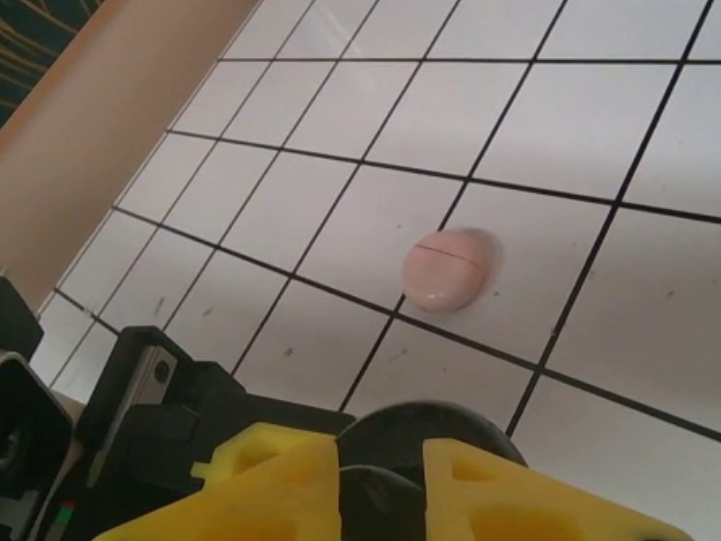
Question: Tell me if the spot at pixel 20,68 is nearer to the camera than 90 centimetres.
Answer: Yes.

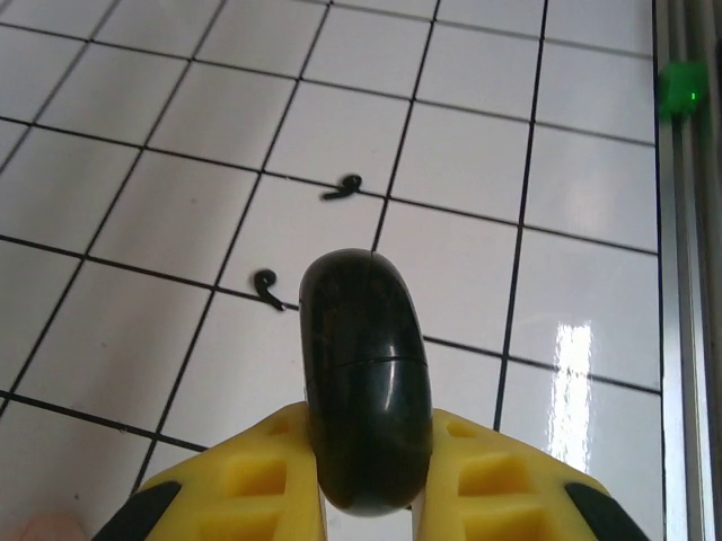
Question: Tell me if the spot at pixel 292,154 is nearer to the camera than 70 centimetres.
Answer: Yes.

